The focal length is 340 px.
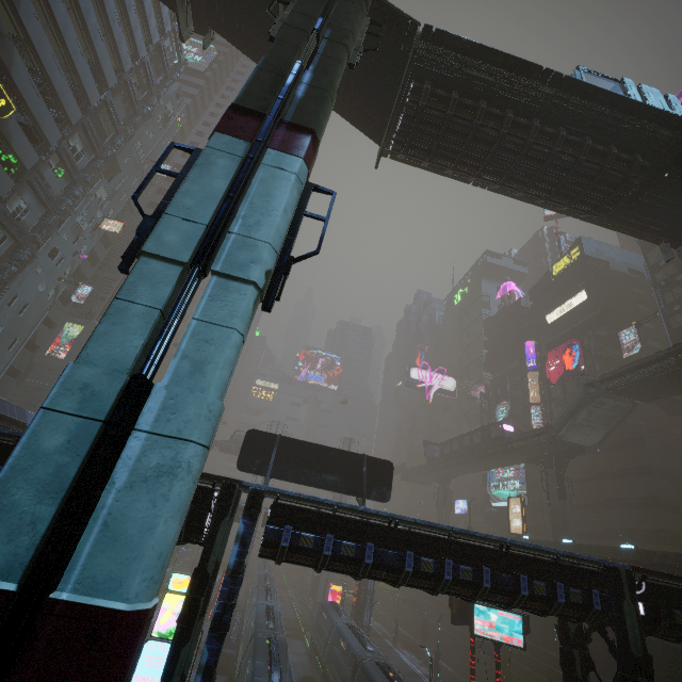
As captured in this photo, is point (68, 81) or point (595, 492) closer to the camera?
point (68, 81)

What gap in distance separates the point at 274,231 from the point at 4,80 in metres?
30.5

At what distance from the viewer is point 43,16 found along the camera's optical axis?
23.9 metres

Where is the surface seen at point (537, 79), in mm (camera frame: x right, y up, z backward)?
(8702, 11580, -15094)

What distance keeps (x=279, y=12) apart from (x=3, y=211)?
25054mm

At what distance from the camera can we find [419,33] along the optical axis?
571 inches

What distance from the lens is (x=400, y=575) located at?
1095 centimetres

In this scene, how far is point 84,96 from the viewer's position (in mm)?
28984

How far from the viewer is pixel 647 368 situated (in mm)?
26891

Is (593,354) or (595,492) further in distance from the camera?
(593,354)

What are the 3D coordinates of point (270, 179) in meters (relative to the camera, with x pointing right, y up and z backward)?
(-1.44, 3.27, -6.91)

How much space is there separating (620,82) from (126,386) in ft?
81.4

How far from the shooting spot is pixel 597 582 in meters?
11.7

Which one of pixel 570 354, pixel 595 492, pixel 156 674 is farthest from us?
pixel 570 354

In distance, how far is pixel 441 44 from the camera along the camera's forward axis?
573 inches

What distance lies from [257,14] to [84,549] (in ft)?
76.7

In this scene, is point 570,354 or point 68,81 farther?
point 570,354

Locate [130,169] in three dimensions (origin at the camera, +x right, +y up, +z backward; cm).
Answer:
(-2583, 2099, -4184)

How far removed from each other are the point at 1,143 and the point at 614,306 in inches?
2587

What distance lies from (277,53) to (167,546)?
11.4 m

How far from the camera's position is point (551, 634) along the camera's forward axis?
93.3 ft

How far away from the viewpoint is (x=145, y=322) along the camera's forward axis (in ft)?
16.8

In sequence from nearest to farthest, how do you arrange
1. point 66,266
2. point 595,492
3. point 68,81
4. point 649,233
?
point 649,233 → point 68,81 → point 66,266 → point 595,492
